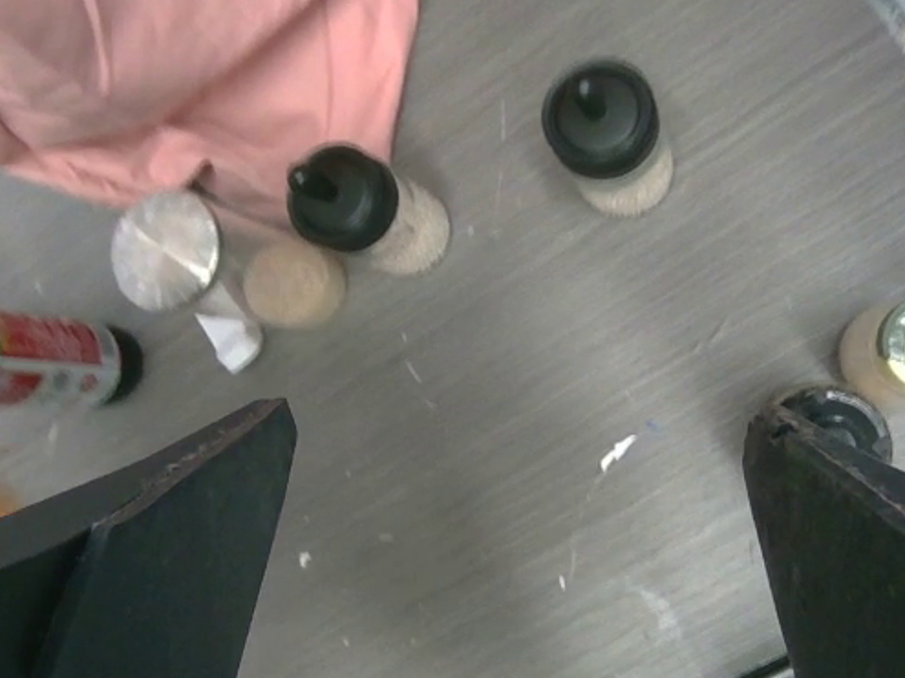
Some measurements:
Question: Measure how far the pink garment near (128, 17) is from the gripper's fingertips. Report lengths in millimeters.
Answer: ~421 mm

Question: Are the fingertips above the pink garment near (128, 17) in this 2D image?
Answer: no

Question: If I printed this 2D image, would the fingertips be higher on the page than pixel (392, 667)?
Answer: yes

